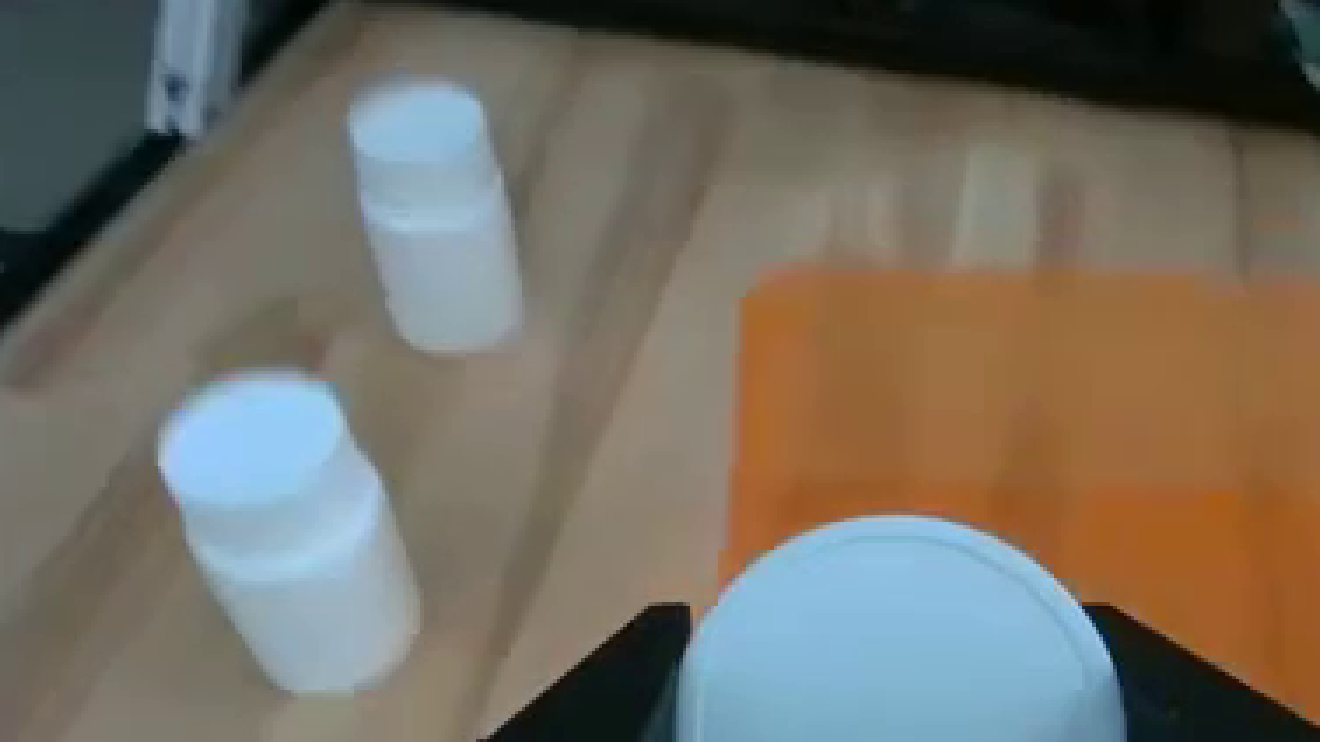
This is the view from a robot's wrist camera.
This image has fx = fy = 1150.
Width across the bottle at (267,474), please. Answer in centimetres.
~3.8 cm
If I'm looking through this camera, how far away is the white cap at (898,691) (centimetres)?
~9.0 cm
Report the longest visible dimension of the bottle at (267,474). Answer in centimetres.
~7.8 cm
